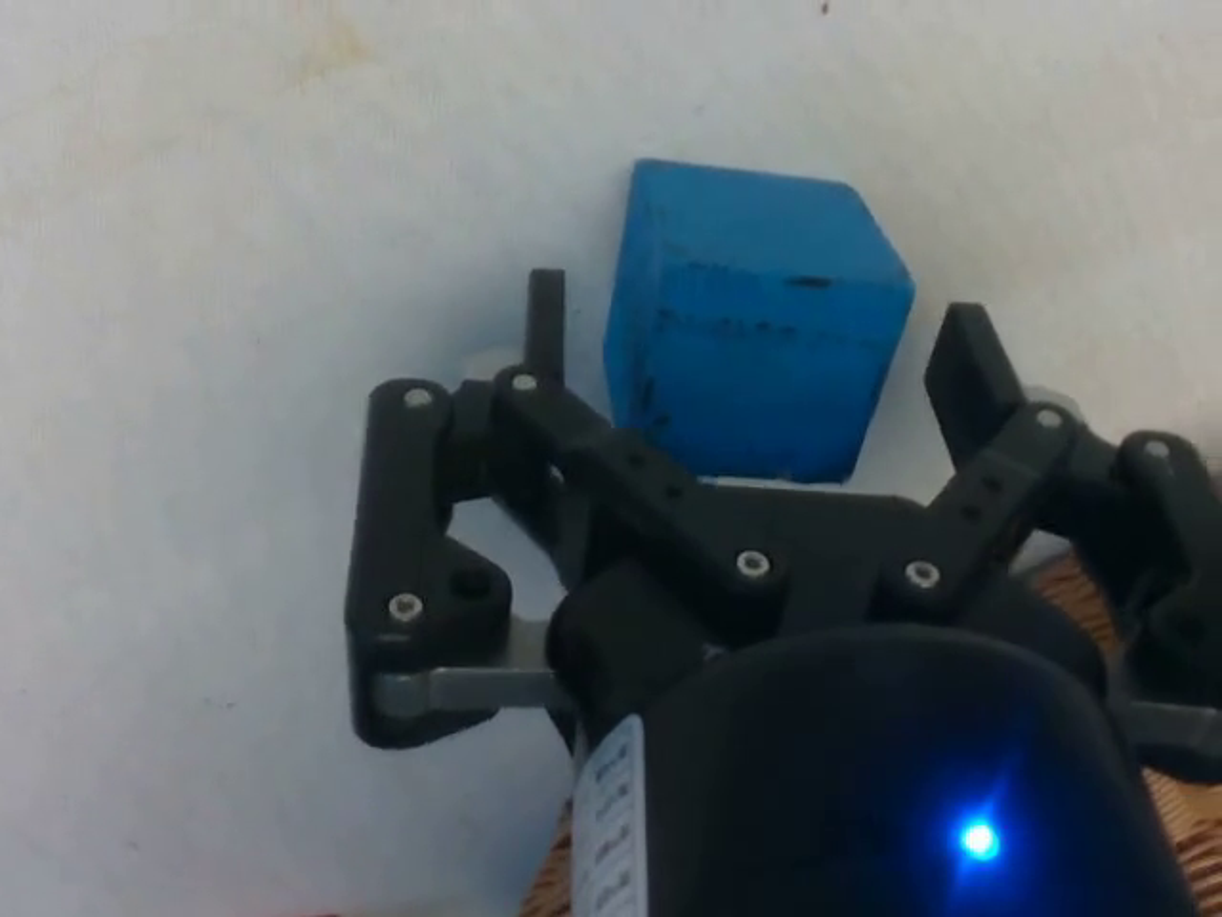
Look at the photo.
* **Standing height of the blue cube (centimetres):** 5
